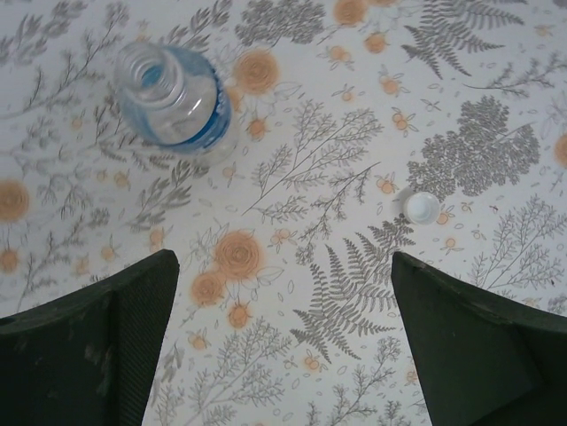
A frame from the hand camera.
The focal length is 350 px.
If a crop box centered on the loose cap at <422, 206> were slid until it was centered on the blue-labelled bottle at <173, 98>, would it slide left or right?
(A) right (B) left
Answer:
(B) left
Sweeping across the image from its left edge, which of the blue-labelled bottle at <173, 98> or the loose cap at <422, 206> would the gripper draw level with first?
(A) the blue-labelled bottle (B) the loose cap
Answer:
(A) the blue-labelled bottle
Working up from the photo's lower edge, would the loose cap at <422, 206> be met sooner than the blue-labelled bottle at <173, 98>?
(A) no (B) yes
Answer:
(B) yes
